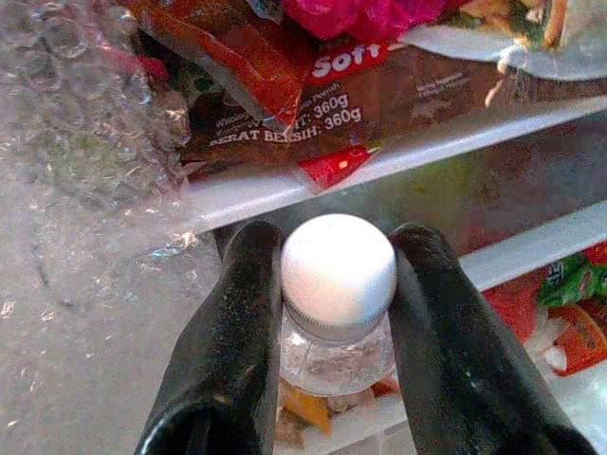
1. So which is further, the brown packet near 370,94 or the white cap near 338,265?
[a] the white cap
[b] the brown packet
[b] the brown packet
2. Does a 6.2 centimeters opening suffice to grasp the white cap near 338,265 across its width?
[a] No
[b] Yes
[b] Yes
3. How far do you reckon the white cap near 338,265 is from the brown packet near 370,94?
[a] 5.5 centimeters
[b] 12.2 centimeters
[b] 12.2 centimeters
